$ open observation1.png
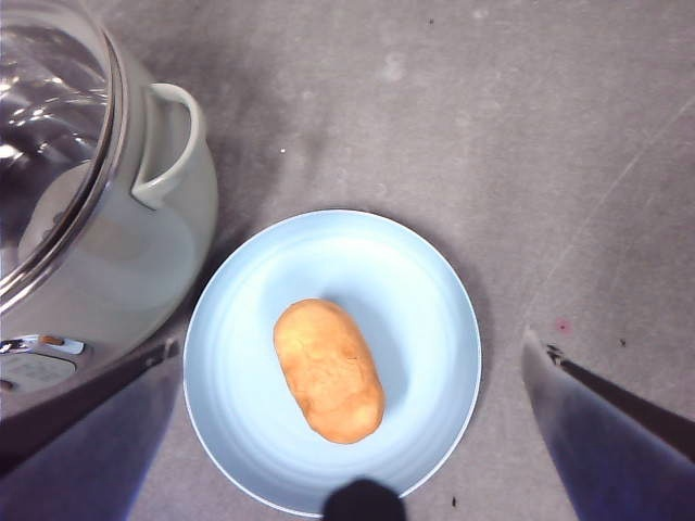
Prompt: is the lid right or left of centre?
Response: left

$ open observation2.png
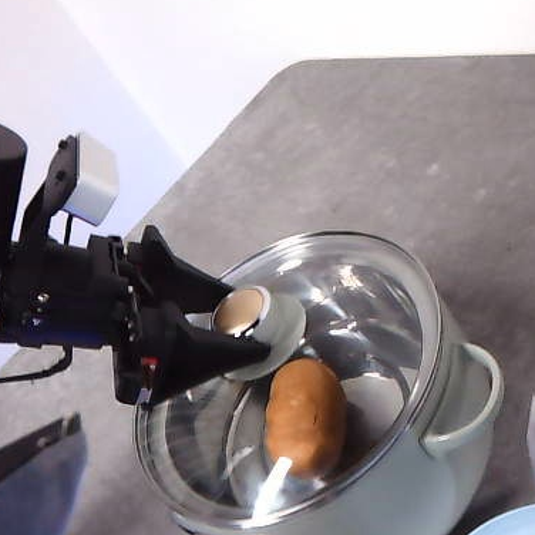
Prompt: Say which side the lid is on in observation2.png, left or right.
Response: right

